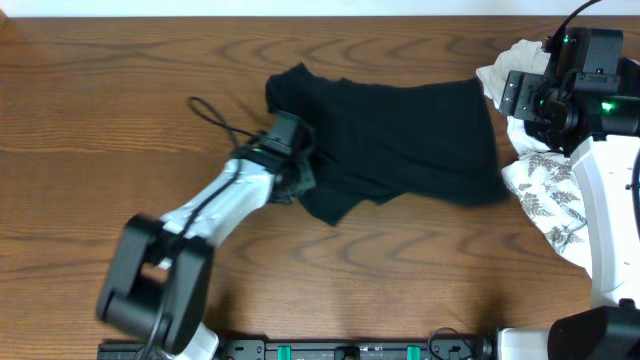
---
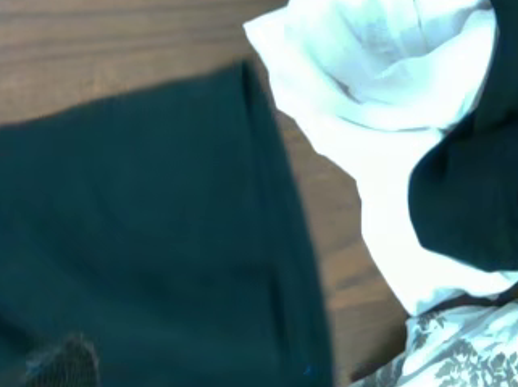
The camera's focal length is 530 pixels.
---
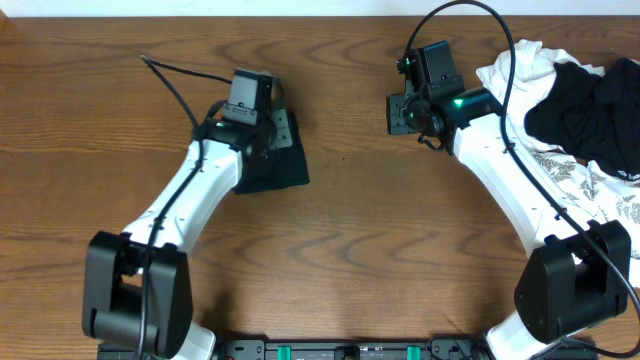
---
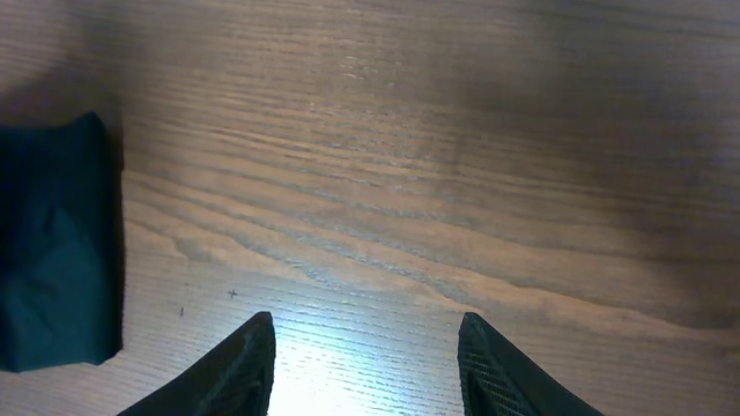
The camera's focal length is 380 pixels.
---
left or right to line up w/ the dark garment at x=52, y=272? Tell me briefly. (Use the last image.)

Should be left.

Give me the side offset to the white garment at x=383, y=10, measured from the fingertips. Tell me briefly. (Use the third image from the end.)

Best guess: 2.9 centimetres right.

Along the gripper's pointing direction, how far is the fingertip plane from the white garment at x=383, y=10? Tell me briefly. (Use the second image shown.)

25.4 centimetres in the pointing direction.

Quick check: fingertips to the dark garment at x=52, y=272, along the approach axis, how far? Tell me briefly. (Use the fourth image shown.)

The dark garment at x=52, y=272: 14.0 centimetres.

